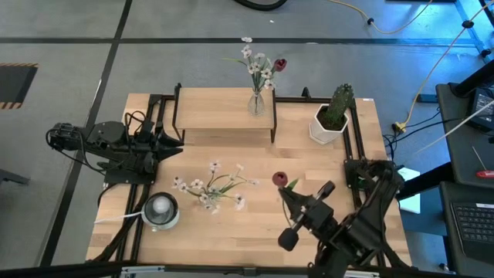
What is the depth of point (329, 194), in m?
0.565
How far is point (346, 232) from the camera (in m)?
0.493
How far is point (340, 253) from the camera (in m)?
0.491
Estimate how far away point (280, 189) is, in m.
0.592
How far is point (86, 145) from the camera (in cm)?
87.9
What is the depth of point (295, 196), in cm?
57.9
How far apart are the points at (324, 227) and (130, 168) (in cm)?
71.1
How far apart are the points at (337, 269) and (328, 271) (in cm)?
1.8
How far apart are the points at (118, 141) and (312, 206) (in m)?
0.530
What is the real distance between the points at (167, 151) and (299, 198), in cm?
41.2
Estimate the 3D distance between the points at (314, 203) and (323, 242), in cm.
8.6
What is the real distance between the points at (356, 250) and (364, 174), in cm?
43.8
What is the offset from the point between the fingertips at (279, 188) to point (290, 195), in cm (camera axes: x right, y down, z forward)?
2.5, 1.7, -0.9
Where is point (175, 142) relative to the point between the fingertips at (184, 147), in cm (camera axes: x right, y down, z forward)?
-2.8, -1.4, 0.4
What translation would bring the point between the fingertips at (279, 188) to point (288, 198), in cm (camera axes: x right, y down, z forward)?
1.7, 2.0, -2.0
